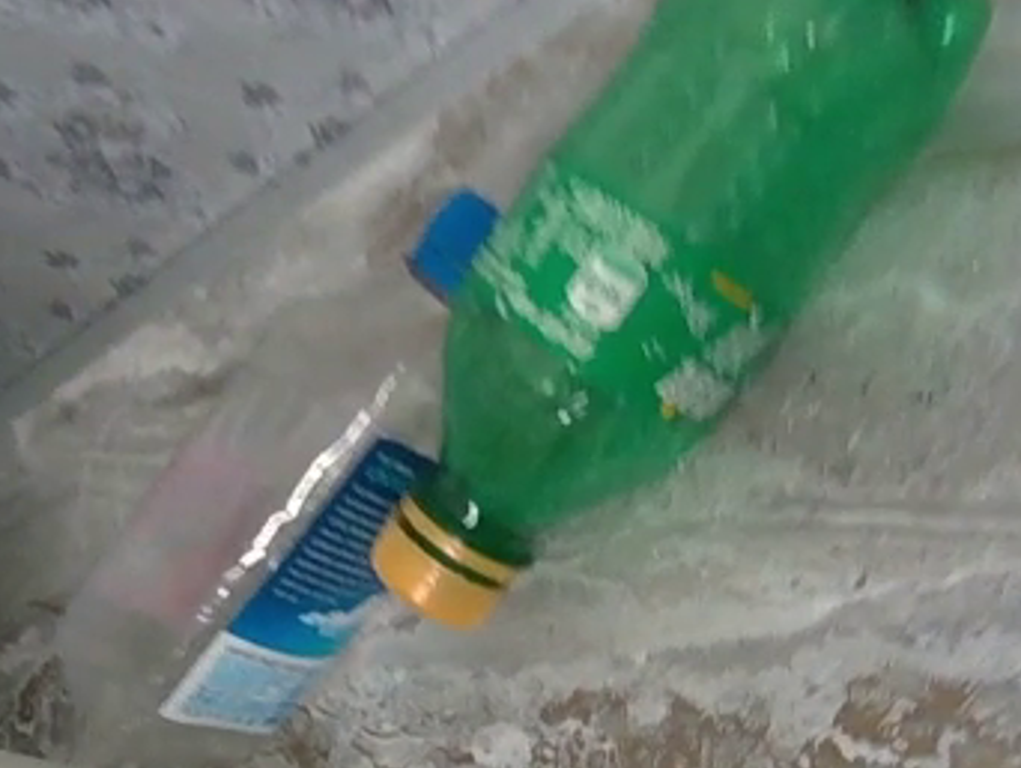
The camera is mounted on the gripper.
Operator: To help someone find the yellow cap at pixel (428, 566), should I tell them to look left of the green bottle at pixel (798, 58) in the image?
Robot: Yes
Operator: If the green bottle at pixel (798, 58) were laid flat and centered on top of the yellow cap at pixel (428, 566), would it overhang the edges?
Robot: Yes
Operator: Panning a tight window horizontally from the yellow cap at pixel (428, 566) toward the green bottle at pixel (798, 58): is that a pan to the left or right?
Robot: Right
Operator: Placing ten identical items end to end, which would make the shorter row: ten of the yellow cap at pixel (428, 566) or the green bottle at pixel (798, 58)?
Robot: The yellow cap
